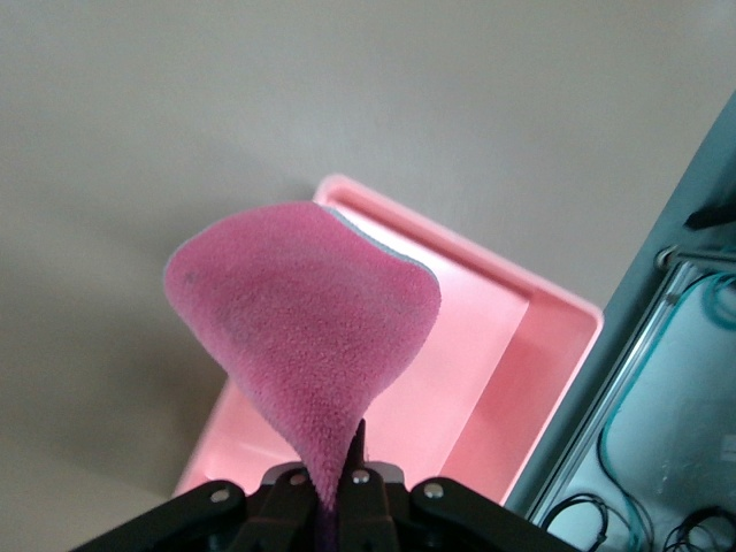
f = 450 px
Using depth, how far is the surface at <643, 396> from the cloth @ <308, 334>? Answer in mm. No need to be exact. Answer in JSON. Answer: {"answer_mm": 1405}
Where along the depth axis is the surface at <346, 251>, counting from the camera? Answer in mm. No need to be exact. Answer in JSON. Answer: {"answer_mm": 190}
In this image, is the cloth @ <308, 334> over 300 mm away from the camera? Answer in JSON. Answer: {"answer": false}
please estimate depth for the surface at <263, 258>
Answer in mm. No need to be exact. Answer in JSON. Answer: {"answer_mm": 182}
